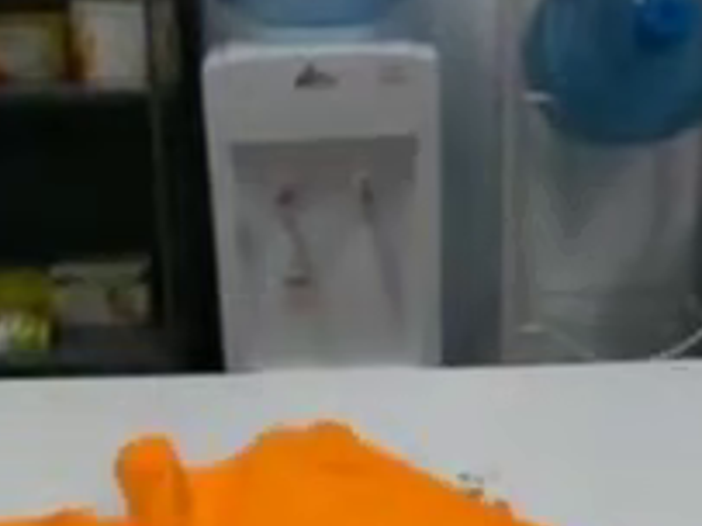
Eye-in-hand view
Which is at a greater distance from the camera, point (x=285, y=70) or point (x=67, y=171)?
point (x=67, y=171)

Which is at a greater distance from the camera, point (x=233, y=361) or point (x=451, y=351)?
point (x=451, y=351)

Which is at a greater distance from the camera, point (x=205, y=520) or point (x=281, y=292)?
point (x=281, y=292)

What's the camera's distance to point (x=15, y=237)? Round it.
1.9 metres

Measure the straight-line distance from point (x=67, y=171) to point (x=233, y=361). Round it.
0.5 metres

